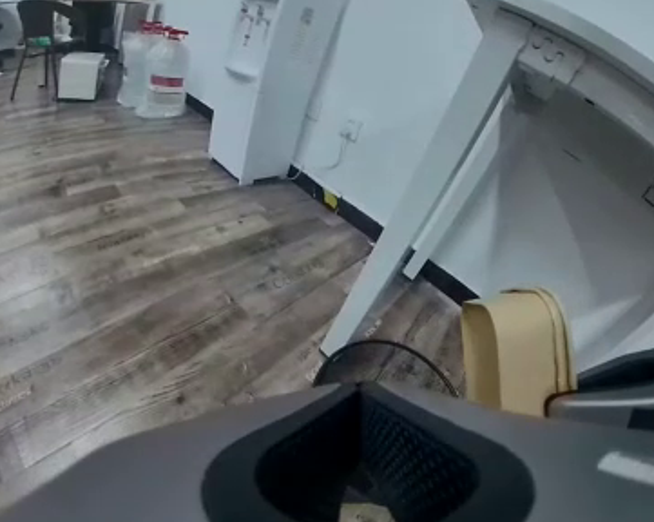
what depth is the surface at (196, 173) at
(1) 1117mm
(2) 672mm
(1) 1117mm
What distance separates the container at (519, 350) from the camera?
(1) 32mm
(2) 54mm
(3) 156mm
(4) 92mm
(3) 156mm
Tell me which of the surface at (591, 145) and the surface at (216, 115) sits nearer to the lens.
(1) the surface at (216, 115)
(2) the surface at (591, 145)
(2) the surface at (591, 145)
